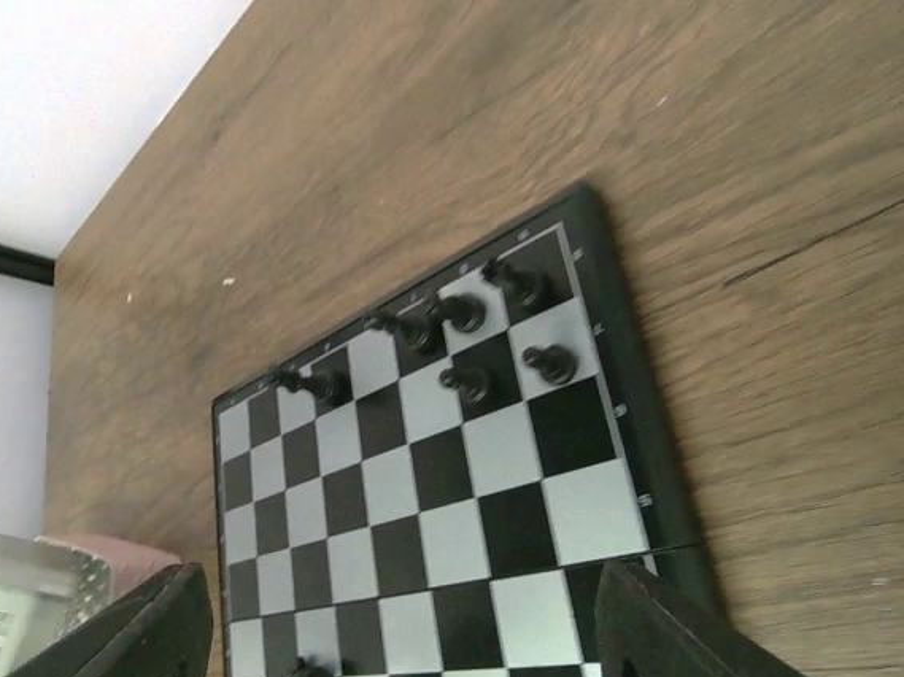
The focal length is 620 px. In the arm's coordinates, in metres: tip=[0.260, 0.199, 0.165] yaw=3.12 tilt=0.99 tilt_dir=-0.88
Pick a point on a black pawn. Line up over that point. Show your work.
Black pawn: at (552, 361)
Spot straight below the gripper: (736, 571)
Gap right in the picture ~ -0.045 m
Gap up in the picture ~ 0.073 m
Picture right, in the arm's axes = (cos(yaw), sin(yaw)) = (cos(3.12), sin(3.12)) = (-1.000, 0.022)
Picture up, in the arm's axes = (-sin(yaw), cos(yaw)) = (-0.022, -1.000)
Move = gap right * picture right + gap up * picture up = -0.045 * (-1.000, 0.022) + 0.073 * (-0.022, -1.000) = (0.043, -0.074) m
Target = tip + move = (0.260, 0.199) + (0.043, -0.074) = (0.303, 0.125) m
Distance to move = sqrt(0.043**2 + (-0.074)**2) = 0.086 m
Lined up before moving (within 0.02 m)? 0.086 >= 0.02, so no
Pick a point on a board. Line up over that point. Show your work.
Board: at (418, 536)
Spot straight below the gripper: (736, 571)
Gap right in the picture ~ -0.121 m
Gap up in the picture ~ 0.011 m
Picture right, in the arm's axes = (cos(yaw), sin(yaw)) = (cos(3.12), sin(3.12)) = (-1.000, 0.022)
Picture up, in the arm's axes = (-sin(yaw), cos(yaw)) = (-0.022, -1.000)
Move = gap right * picture right + gap up * picture up = -0.121 * (-1.000, 0.022) + 0.011 * (-0.022, -1.000) = (0.121, -0.014) m
Target = tip + move = (0.260, 0.199) + (0.121, -0.014) = (0.381, 0.185) m
Distance to move = sqrt(0.121**2 + (-0.014)**2) = 0.122 m
Lined up before moving (within 0.02 m)? 0.122 >= 0.02, so no
